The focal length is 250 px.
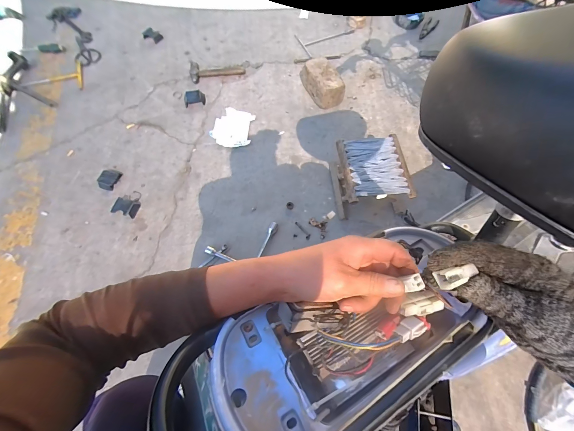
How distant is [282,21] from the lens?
1326 millimetres

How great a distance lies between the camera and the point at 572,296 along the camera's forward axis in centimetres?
18.8

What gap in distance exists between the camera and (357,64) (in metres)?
1.200

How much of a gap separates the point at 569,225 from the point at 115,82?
62.50 inches

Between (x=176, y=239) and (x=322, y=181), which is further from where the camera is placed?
(x=322, y=181)

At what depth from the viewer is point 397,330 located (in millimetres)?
244

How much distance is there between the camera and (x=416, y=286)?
0.739 ft

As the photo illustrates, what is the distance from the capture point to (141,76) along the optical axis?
1.231 m

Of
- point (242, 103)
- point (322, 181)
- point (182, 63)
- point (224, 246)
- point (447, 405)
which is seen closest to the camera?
point (447, 405)

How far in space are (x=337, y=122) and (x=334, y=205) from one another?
0.395 metres

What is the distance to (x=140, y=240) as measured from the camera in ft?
2.855

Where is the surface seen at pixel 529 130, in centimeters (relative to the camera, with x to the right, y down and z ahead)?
(14.1, -4.9, 14.7)

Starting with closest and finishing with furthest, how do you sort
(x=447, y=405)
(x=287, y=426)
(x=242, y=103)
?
(x=287, y=426) < (x=447, y=405) < (x=242, y=103)

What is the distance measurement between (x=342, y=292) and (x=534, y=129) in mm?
171

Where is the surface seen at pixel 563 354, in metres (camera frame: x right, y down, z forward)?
(0.202, 0.102, 0.185)

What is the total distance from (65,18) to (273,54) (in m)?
1.180

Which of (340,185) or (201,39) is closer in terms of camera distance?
(340,185)

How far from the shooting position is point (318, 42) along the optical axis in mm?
1263

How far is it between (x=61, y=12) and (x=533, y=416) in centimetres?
260.3

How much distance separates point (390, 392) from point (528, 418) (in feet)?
2.635

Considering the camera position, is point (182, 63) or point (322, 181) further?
point (182, 63)

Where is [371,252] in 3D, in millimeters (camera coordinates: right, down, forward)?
(80, 35, 242)

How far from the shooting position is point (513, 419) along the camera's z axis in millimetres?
675
